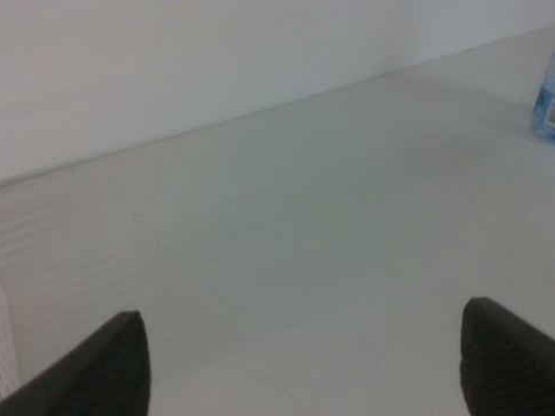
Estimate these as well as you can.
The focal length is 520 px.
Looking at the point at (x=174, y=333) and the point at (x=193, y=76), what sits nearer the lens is the point at (x=174, y=333).
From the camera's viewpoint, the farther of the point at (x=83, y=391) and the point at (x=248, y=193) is the point at (x=248, y=193).
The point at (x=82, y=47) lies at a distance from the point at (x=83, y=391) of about 50.9 cm.
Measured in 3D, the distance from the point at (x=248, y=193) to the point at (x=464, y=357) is 46.7 cm.
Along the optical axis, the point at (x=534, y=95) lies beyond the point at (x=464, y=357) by 55.8 cm.
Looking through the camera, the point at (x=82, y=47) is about 53.0 cm away.
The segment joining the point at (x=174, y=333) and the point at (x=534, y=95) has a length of 54.1 cm.
